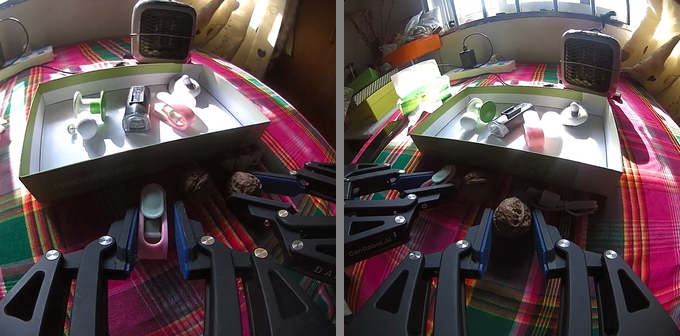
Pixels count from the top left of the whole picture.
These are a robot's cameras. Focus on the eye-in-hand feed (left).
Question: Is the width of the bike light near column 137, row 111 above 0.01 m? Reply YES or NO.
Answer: YES

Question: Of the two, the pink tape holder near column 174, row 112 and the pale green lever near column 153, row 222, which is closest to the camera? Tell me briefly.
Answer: The closer one is the pale green lever.

